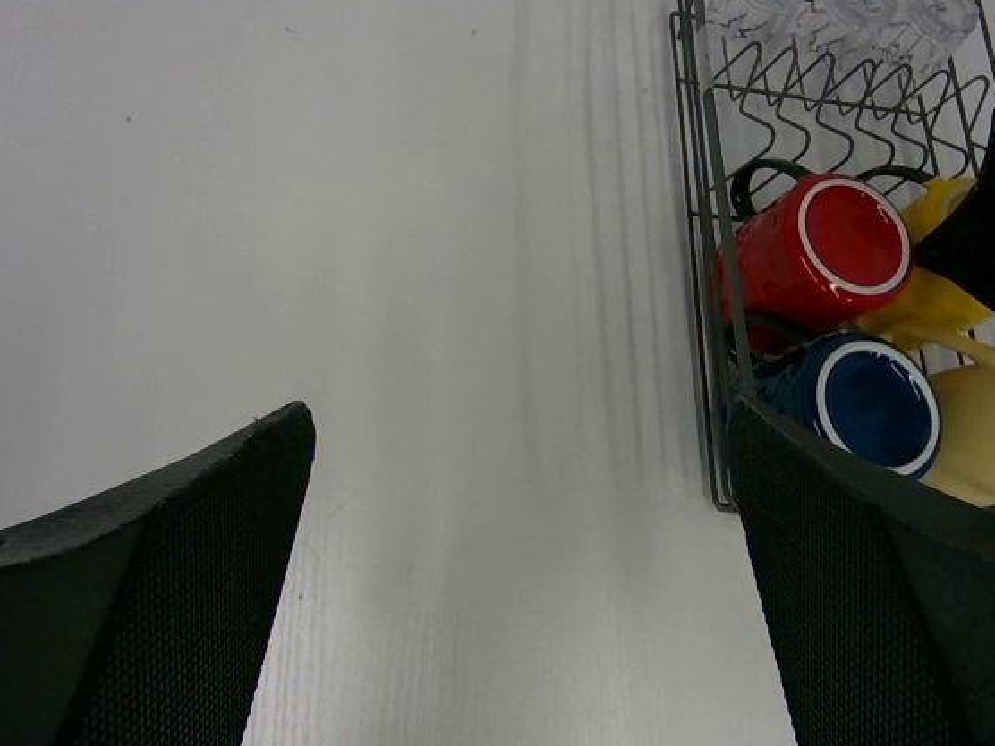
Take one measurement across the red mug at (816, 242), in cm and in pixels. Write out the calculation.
Actual span: about 8.5 cm
Edges: (798, 324), (833, 174)
Apparent span = sqrt((833 - 798)^2 + (324 - 174)^2) = 154 px
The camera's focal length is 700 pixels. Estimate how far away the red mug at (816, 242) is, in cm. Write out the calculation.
Depth = focal length * actual span / apparent span = 700 * 8.5 / 154 = 38.6 cm
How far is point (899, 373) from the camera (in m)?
0.360
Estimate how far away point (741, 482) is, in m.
0.139
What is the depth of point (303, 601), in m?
0.370
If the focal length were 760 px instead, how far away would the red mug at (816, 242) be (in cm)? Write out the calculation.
Depth = focal length * actual span / apparent span = 760 * 8.5 / 154 = 41.9 cm
